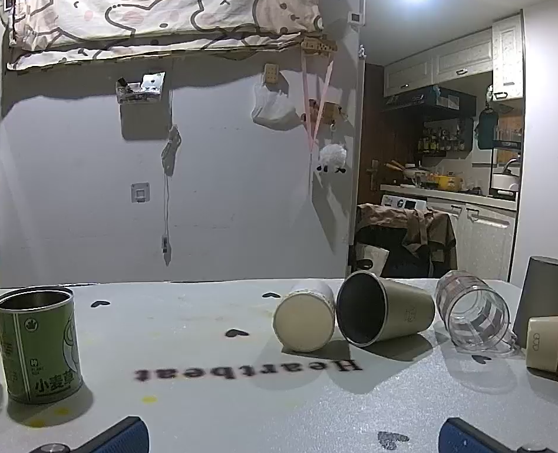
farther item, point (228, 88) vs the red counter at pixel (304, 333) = Not found
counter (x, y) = (236, 407)
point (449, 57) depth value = 254 cm
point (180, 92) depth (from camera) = 120 cm
